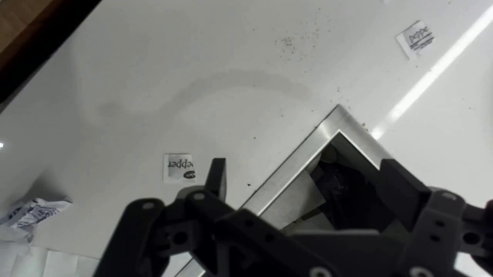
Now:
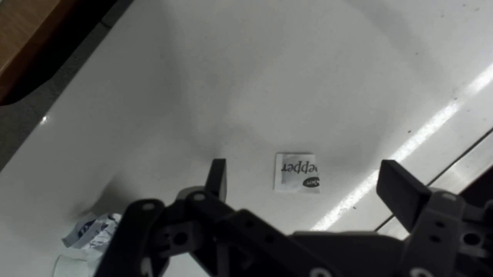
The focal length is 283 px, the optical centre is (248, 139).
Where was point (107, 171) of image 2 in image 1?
[36, 168]
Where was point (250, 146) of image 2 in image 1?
[144, 148]
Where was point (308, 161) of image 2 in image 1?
[186, 159]
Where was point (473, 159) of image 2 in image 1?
[298, 156]
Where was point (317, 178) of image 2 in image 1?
[193, 172]
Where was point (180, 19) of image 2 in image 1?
[93, 61]
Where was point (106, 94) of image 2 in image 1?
[37, 111]
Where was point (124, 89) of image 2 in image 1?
[51, 108]
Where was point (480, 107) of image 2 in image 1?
[299, 121]
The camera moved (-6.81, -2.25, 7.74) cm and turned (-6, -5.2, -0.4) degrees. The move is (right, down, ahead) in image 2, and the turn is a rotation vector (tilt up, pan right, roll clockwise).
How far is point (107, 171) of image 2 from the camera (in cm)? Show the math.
Match in image 1: (36, 168)
Lens distortion: small
Without the rotation = (36, 168) rotated by (6, 5.2, 0.4) degrees = (74, 136)
Parallax in y = 136 − 171 = -35 px
Pixels from centre = 136 − 139 = -3 px
Depth = (focal length × move down − pixels from centre × move ahead) / parallax = (283 × (-2.25) − (-3) × 7.74) / (-35) = (-636.75 − (-23.22)) / (-35) = -613.53 / (-35) = 17.5 cm
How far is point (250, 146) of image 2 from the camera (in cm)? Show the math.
Match in image 1: (144, 148)
Lens distortion: small
Without the rotation = (144, 148) rotated by (6, 5.2, 0.4) degrees = (172, 118)
Parallax in x = 172 − 250 = -78 px
Pixels from centre = 172 − 248 = -76 px
Depth = (focal length × move right − pixels from centre × move ahead) / parallax = (283 × (-6.81) − (-76) × 7.74) / (-78) = (-1927.23 − (-588.24)) / (-78) = -1338.99 / (-78) = 17.2 cm
